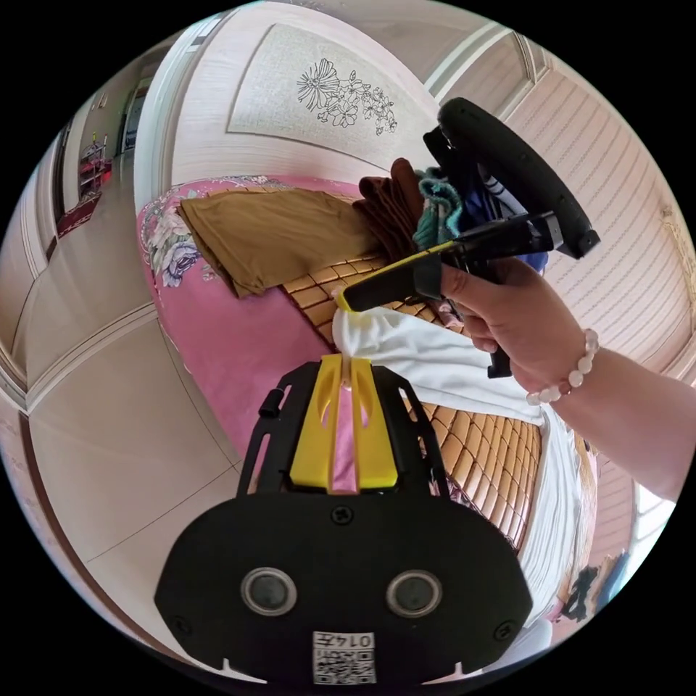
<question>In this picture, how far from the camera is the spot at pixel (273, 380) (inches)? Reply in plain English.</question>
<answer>The spot at pixel (273, 380) is at a depth of 6.8 inches.</answer>
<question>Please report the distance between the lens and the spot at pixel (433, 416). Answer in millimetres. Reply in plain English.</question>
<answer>The estimated depth of the spot at pixel (433, 416) from the camera is 212 millimetres.</answer>
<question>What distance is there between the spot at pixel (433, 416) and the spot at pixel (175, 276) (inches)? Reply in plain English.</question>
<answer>Going straight from the spot at pixel (433, 416) to the spot at pixel (175, 276) covers 13.6 inches.</answer>
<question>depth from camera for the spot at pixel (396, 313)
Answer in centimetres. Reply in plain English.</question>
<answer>The spot at pixel (396, 313) appears at a camera distance of 26.2 centimetres.</answer>
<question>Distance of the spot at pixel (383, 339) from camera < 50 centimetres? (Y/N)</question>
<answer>Y</answer>
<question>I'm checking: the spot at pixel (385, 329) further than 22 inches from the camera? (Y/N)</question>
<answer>N</answer>
